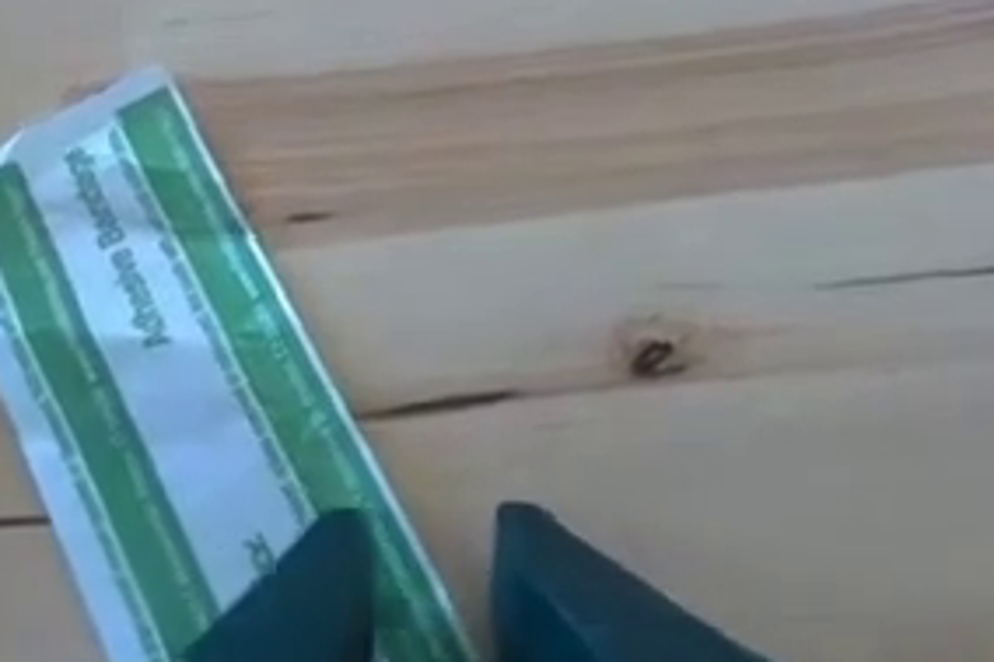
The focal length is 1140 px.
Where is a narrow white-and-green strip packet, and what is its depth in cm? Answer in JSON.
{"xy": [197, 450], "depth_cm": 11.2}
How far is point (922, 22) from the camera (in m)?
0.107
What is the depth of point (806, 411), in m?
0.099
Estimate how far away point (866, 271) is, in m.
0.102
